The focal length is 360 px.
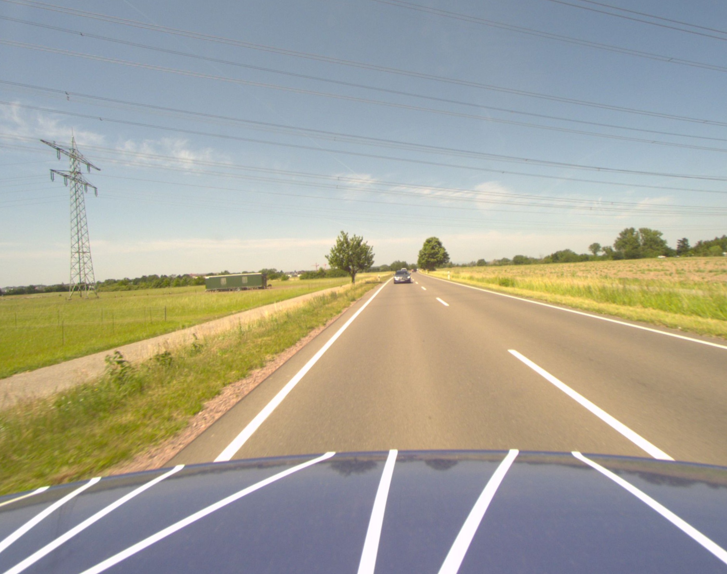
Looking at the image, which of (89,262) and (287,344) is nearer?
(287,344)

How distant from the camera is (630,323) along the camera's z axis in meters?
8.93

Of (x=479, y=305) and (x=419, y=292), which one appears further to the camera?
(x=419, y=292)

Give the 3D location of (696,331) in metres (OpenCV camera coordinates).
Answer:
(7.58, 1.00, 7.45)

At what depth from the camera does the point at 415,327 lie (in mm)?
10018

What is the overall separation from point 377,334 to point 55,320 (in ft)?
99.1

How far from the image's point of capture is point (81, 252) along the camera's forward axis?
252 feet

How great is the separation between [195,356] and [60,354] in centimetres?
836

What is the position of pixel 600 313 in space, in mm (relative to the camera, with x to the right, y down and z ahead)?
(7530, 835, 10638)

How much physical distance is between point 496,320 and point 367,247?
3270cm

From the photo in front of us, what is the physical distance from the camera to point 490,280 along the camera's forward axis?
31.0 metres

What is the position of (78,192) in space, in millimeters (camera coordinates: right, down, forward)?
(-55338, -18832, 74845)

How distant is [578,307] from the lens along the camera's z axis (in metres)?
12.0

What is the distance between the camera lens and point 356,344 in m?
8.16

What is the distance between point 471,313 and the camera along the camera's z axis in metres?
12.0

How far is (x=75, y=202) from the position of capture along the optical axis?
245 ft

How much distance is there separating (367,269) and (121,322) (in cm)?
2358

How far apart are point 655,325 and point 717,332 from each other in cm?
117

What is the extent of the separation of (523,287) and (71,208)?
282ft

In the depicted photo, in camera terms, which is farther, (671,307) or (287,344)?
(671,307)

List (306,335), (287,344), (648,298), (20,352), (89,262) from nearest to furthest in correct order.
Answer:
1. (287,344)
2. (306,335)
3. (648,298)
4. (20,352)
5. (89,262)

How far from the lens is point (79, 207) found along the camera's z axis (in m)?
74.8

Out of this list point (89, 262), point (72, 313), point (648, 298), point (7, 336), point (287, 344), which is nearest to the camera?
point (287, 344)
